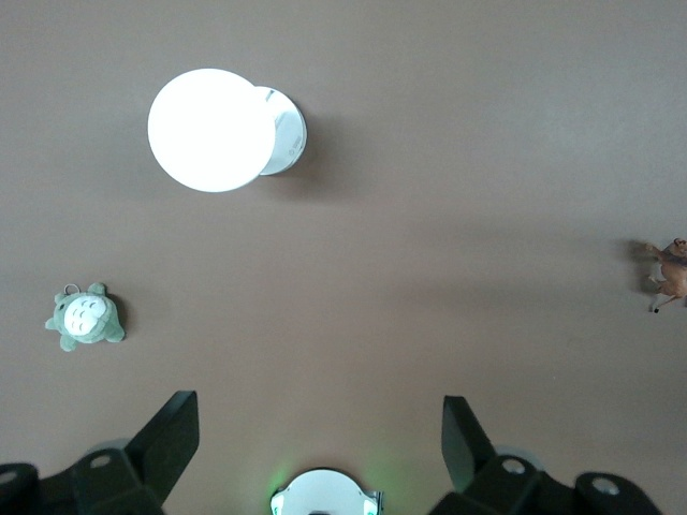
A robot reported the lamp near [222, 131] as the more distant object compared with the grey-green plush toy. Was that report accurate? no
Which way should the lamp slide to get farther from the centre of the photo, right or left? left
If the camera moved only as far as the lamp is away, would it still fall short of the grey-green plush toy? yes
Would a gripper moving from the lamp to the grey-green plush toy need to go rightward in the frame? no
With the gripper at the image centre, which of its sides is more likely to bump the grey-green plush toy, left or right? left
